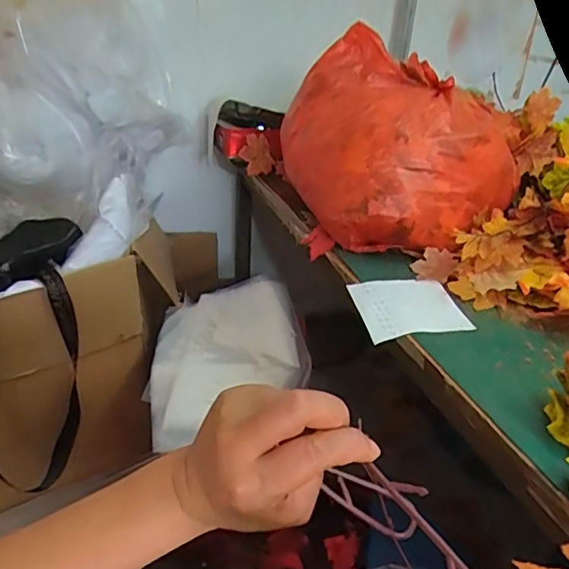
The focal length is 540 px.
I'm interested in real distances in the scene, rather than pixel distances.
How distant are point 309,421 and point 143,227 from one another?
88.7cm

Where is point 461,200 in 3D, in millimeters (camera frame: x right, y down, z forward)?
(292, -139, 897)

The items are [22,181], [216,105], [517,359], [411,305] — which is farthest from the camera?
[216,105]

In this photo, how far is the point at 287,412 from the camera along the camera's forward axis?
11.26 inches

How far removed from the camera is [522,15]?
1551 mm

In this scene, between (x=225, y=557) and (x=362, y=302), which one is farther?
(x=225, y=557)

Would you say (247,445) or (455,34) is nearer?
(247,445)

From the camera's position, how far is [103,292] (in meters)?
1.05

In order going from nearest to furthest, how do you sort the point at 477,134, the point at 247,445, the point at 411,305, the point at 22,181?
the point at 247,445 < the point at 411,305 < the point at 477,134 < the point at 22,181

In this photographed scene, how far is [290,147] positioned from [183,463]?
764 mm

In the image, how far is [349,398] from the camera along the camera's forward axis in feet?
6.37

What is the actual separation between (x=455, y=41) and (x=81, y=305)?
4.069 ft

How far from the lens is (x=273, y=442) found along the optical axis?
0.29 meters

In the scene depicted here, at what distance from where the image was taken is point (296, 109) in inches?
41.08

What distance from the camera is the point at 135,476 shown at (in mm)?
355

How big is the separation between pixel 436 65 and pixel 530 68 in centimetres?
34.1

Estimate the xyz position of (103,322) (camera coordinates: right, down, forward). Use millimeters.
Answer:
(-355, 74, 1066)

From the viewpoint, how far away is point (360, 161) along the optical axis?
34.31 inches

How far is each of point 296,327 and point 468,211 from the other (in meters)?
0.42

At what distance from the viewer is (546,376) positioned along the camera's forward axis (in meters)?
0.63

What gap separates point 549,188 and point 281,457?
0.99 meters

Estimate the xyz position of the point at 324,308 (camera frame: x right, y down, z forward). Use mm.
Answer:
(139, 84, 1899)

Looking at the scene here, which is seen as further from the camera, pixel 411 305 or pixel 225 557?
pixel 225 557
